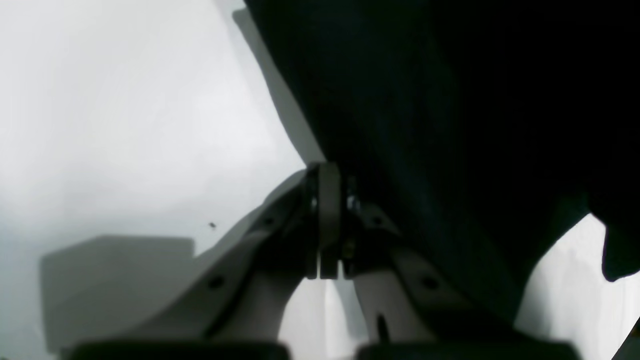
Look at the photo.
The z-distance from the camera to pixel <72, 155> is 0.081 meters.
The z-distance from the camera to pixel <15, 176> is 0.077 meters.
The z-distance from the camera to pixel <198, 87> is 0.091 meters.
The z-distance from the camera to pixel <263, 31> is 0.095 meters.
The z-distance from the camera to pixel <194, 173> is 0.092 meters.
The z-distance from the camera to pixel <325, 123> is 0.103 meters.
